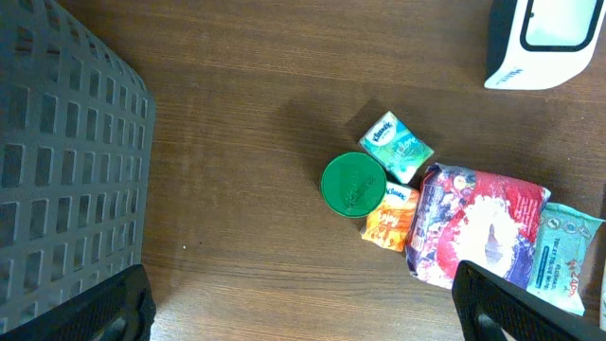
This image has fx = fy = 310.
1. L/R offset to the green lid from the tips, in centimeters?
Right by 5.0 cm.
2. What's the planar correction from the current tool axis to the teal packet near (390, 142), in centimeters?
Right by 10.1 cm, down by 5.6 cm.
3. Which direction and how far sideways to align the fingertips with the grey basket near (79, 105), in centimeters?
Left by 18.5 cm.
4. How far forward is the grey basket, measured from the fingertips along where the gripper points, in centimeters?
About 17.7 cm.
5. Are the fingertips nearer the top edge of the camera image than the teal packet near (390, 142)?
No.
